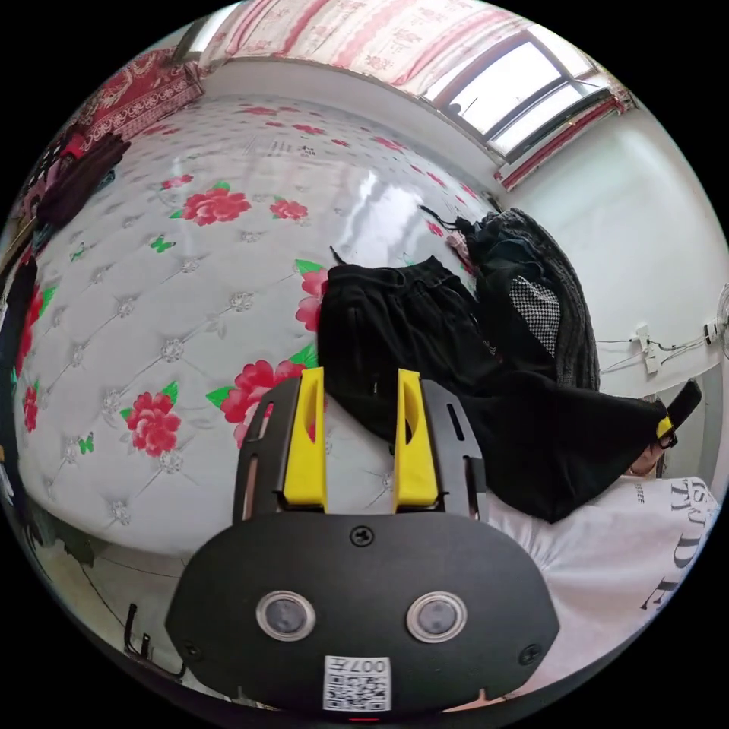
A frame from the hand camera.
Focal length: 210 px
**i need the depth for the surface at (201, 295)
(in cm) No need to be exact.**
24 cm.

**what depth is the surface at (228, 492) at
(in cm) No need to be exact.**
19 cm.

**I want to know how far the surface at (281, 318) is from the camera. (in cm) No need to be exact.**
29 cm.

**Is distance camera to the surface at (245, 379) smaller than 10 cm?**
Nope.

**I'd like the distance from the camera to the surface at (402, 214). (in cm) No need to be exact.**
54 cm.

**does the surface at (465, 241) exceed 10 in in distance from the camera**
Yep.

